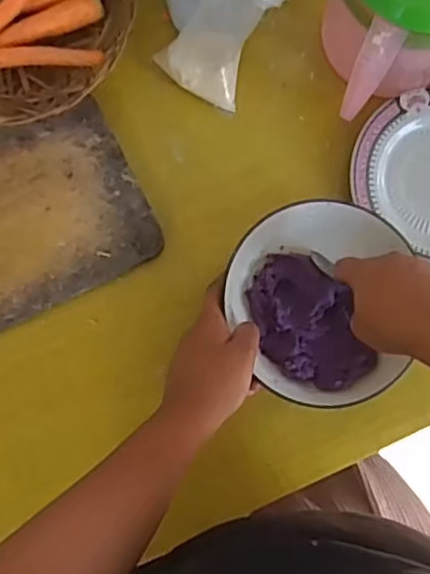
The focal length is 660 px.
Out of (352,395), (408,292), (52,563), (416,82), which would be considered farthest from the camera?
(416,82)

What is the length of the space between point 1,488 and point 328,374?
0.293m

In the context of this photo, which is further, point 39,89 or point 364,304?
point 39,89

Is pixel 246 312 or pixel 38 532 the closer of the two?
pixel 38 532

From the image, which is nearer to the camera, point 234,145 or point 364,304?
point 364,304

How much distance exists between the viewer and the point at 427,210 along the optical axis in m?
0.607

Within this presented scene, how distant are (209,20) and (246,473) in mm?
392

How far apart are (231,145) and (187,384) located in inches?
9.62

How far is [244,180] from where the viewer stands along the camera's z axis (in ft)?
2.022

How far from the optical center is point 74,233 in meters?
0.588

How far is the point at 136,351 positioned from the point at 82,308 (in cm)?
6.1

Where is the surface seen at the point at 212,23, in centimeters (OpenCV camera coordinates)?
(-0.1, -22.5, 56.1)

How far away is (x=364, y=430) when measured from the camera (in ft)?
1.935

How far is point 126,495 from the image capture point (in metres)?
0.432

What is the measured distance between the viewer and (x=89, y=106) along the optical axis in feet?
1.987

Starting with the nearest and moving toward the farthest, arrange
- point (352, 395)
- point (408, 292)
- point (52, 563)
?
point (52, 563) < point (408, 292) < point (352, 395)

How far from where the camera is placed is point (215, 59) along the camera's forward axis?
592mm

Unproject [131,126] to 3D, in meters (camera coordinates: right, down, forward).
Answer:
(-0.077, -0.148, 0.615)

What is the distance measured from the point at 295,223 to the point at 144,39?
23.3cm

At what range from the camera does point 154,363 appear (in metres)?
0.588

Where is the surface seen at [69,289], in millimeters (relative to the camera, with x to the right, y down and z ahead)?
(-126, 2, 587)

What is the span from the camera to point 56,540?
0.406 m

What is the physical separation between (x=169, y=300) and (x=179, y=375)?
0.097 metres
